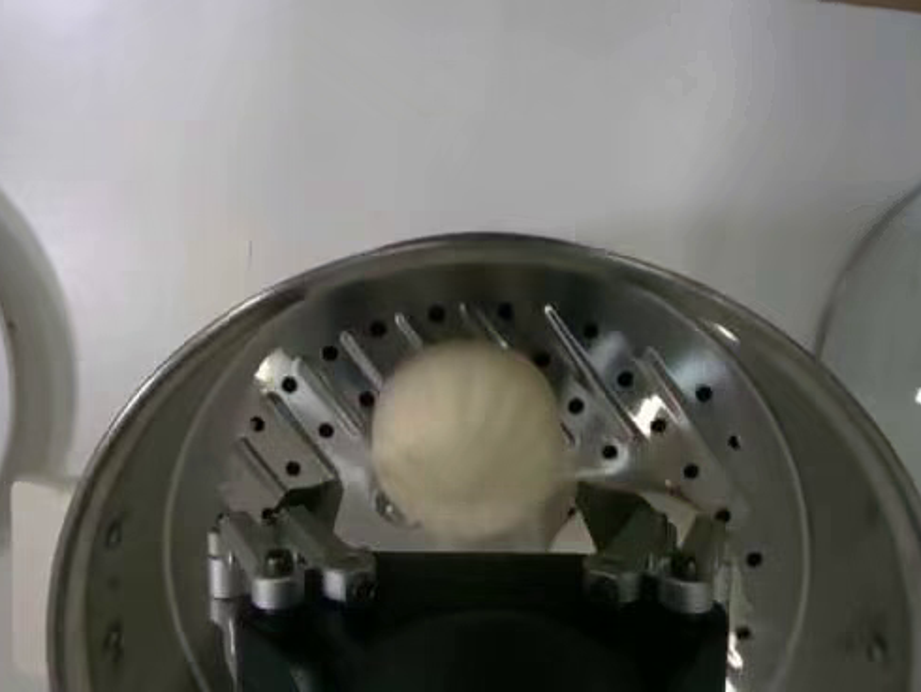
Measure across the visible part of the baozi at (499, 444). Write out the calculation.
Physical size: about 8.3 cm
Edge pixels: (371, 444), (570, 444)
Size in pixels = 570 - 371 = 199 px
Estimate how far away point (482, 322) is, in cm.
25.6
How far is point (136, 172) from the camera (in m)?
0.393
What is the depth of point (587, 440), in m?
0.263
